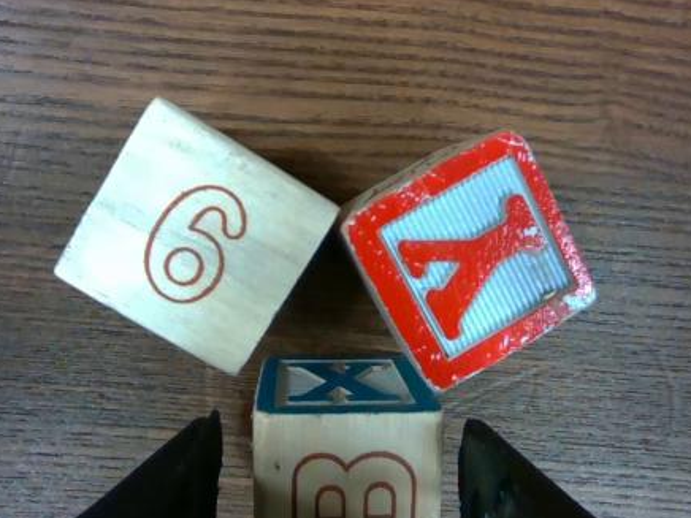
Input: In the camera's view, which way would the pale wooden cube at column 203, row 227 need to slide to line up with the red-faced cube at column 457, row 235: left or right?
Output: Right.
Input: Which direction, left or right from the camera's perspective, does the red-faced cube at column 457, row 235 travel if someone pushes it directly toward the pale wooden cube at column 203, row 227?
Output: Left.
